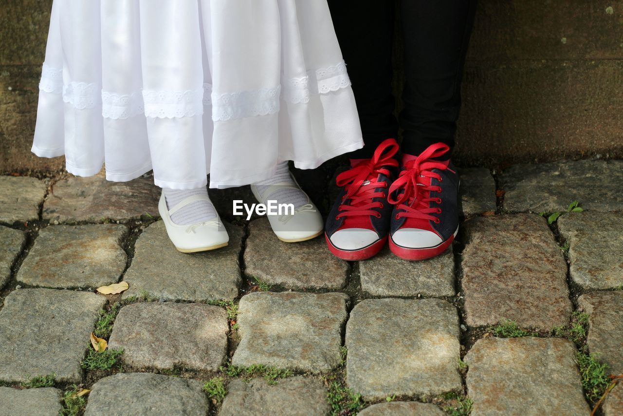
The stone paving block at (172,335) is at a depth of 1193 millimeters.
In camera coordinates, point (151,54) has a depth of 1168 millimeters.
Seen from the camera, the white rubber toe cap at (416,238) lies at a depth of 1277 millimeters.
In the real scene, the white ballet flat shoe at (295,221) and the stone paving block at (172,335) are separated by 272 millimeters, point to point.
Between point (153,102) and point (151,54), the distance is 62 millimeters.
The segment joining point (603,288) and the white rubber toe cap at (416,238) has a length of 266 millimeters.
